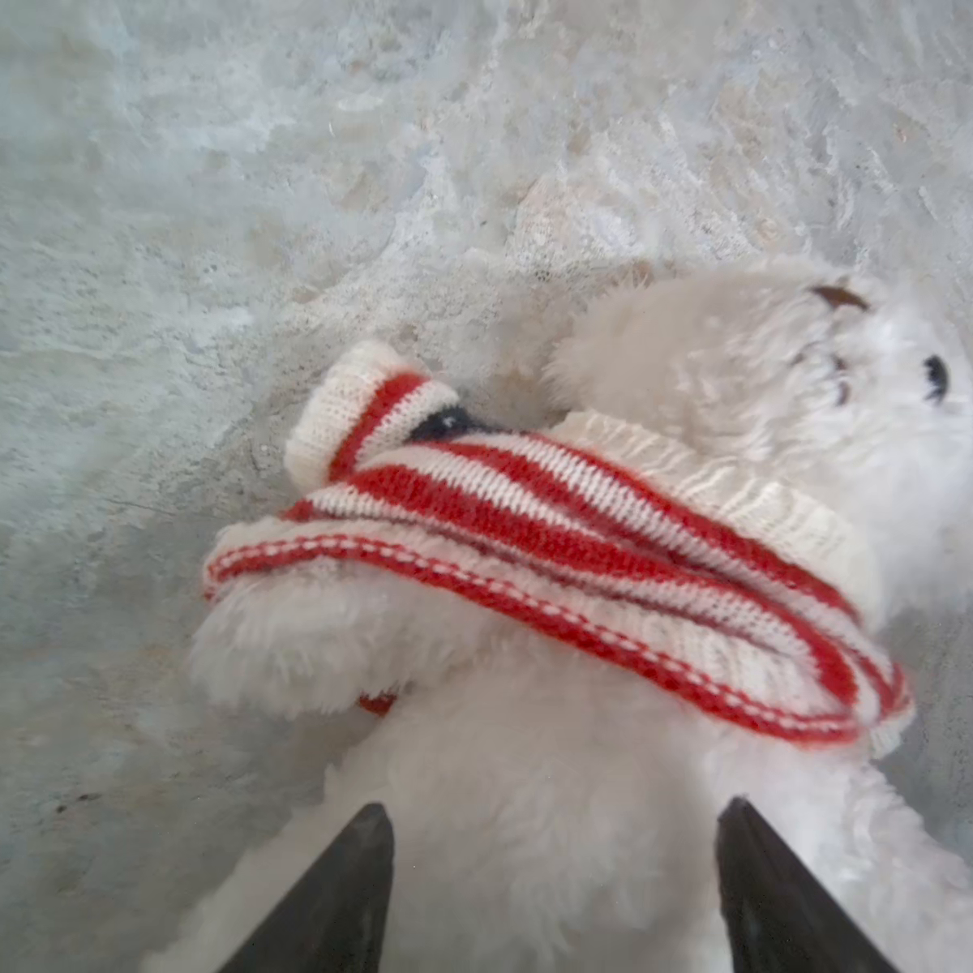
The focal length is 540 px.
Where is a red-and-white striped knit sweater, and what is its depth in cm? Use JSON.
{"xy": [670, 562], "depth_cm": 11.3}
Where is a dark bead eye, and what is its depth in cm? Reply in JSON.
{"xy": [934, 362], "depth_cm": 13.5}
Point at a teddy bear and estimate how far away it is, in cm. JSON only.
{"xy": [599, 602], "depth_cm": 10.7}
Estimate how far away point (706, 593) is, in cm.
10.7
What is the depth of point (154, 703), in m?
0.147
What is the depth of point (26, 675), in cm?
13.9
